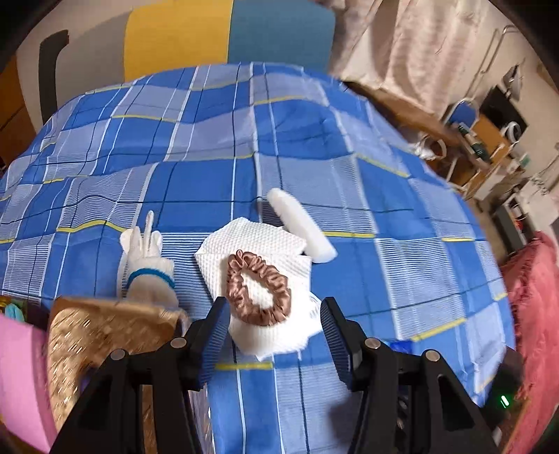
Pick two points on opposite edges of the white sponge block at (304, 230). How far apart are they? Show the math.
Physical span ≈ 10.5 cm
Endpoints: (271, 188), (328, 261)
Span in the image = √((328 - 271)² + (261 - 188)²) = 93 px
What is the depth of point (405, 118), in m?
0.57
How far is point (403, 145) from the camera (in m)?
0.50
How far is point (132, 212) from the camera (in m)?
0.24
